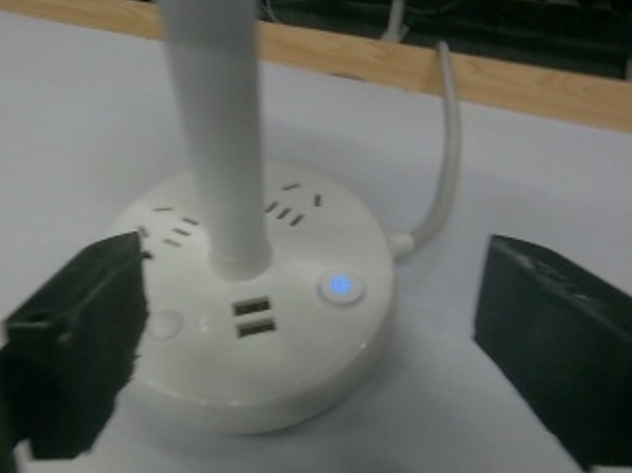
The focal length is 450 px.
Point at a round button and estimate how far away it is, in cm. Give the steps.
Position in the image: (341, 284)
Edge pixels: (319, 288), (364, 288)
Span in the image = 364 - 319 = 45 px
Actual span ≈ 1.6 cm
Distance = focal length · actual span / span in the image = 450 · 1.6 / 45 = 16.0 cm
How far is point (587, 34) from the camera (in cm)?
156.6
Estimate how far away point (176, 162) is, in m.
0.256
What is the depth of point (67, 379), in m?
0.066
